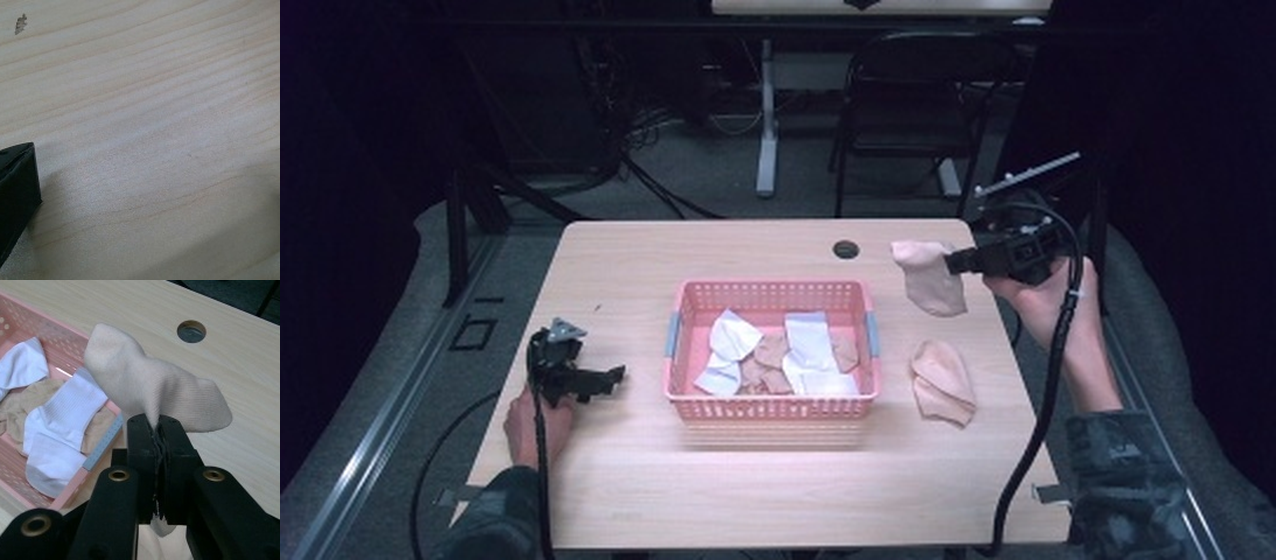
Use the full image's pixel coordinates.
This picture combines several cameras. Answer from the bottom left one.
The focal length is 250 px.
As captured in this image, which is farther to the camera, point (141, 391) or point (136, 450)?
point (141, 391)

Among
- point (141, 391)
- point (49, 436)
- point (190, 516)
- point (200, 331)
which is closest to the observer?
point (190, 516)

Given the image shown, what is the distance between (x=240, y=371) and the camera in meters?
0.405

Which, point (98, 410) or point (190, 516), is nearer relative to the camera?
point (190, 516)

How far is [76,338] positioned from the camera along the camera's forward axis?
13.78 inches

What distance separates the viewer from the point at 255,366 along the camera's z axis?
0.408 m

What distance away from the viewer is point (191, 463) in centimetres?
7.7

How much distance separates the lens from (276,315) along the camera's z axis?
48.22 inches

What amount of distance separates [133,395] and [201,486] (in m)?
0.072

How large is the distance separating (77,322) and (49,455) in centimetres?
24.7

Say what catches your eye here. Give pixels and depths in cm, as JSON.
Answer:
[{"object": "sock", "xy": [156, 391], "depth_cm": 11.7}]

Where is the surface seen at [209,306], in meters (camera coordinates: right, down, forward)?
(0.123, -0.203, 0.455)

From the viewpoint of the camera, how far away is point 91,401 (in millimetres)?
375

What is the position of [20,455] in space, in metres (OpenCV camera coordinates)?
(-0.173, 0.052, 0.359)

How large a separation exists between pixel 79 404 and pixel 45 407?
49mm

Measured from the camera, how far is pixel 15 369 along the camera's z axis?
0.392m

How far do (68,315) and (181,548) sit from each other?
0.418 m

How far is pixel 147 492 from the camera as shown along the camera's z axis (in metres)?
0.081
